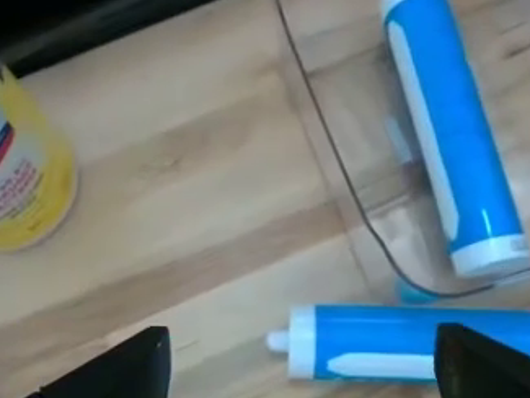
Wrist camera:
Would the hand remain short of the blue tube seen at (488, 245) following a 10 cm forward move along its axis? Yes.
If the end effector travels 8 cm straight along where it's pointed, does it stop short of the white nozzle seen at (278, 338)? Yes.
Relative to where the hand is now, is the blue tube seen at (488, 245) left or right? Right.
